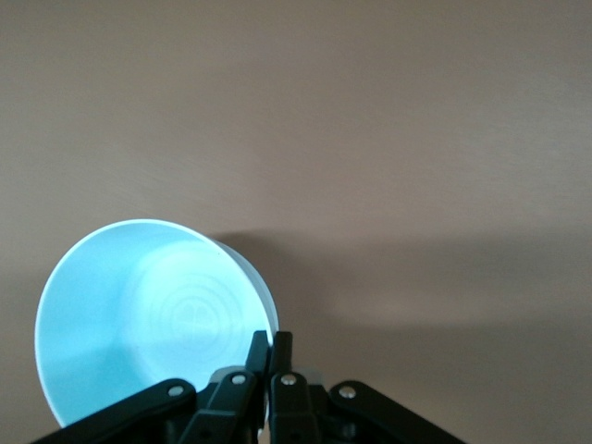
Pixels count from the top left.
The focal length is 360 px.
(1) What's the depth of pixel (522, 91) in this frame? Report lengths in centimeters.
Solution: The camera is 20.6cm from pixel (522, 91).
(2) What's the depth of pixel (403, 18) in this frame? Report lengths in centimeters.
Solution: The camera is 21.1cm from pixel (403, 18).
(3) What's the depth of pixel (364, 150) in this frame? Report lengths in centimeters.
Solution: The camera is 21.3cm from pixel (364, 150).
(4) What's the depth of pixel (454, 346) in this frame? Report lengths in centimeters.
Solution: The camera is 21.1cm from pixel (454, 346).
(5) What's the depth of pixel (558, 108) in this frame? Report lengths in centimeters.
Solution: The camera is 20.5cm from pixel (558, 108).
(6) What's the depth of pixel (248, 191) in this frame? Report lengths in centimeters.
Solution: The camera is 21.9cm from pixel (248, 191).
